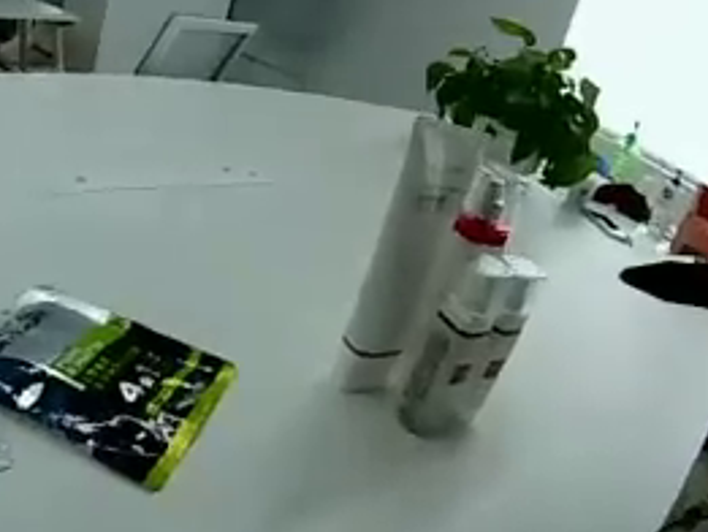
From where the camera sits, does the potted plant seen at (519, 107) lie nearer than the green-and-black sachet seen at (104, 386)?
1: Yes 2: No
2
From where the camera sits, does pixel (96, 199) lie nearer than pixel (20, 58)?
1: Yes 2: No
1
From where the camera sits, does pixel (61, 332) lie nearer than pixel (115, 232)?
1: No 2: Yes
2
